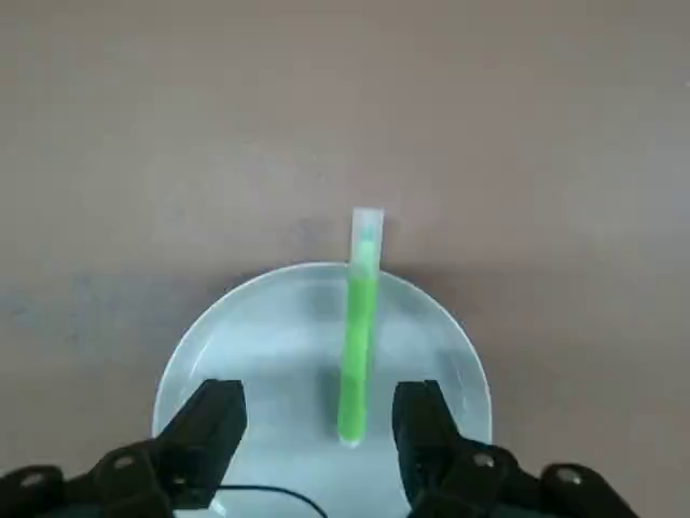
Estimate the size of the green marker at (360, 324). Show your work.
True span ≈ 13.5 cm
Opposite edges: (351, 446), (369, 208)
Span in the image = sqrt((369 - 351)^2 + (446 - 208)^2) = 239 px
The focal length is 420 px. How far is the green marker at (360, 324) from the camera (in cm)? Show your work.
Depth = focal length * true span / span in the image = 420 * 13.5 / 239 = 23.7 cm
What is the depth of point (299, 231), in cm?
23.8
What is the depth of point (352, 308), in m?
0.226
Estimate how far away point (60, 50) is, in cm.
22.5
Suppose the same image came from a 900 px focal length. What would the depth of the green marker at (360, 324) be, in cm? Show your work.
Depth = focal length * true span / span in the image = 900 * 13.5 / 239 = 50.8 cm
